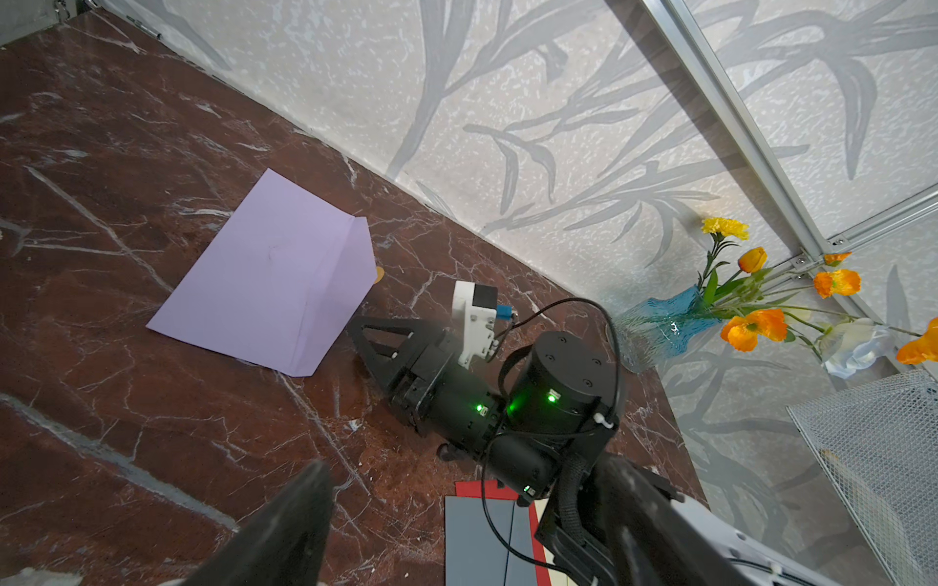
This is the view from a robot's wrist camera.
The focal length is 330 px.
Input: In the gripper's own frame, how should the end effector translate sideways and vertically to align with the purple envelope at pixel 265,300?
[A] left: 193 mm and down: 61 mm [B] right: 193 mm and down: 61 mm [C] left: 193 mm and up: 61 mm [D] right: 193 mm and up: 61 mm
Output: [A] left: 193 mm and down: 61 mm
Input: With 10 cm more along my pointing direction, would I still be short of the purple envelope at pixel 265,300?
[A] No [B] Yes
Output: [B] Yes
